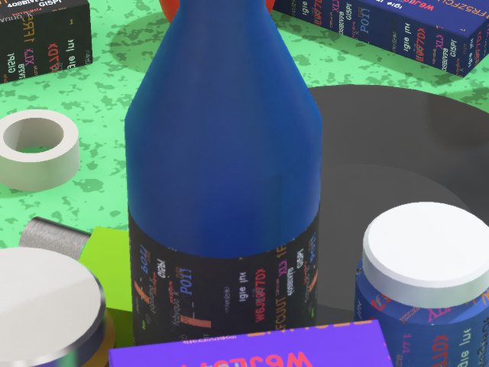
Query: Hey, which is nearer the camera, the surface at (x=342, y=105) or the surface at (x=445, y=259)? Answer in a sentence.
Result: That's the surface at (x=445, y=259).
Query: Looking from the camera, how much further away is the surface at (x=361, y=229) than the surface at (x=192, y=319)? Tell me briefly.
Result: 0.224 metres behind.
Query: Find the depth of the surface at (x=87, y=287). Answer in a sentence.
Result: The surface at (x=87, y=287) sits about 0.799 metres away.
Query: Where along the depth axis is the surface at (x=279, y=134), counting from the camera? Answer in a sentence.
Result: I'd estimate 0.715 metres.
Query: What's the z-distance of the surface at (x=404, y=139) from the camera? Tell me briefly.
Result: Roughly 1.030 metres from the viewpoint.
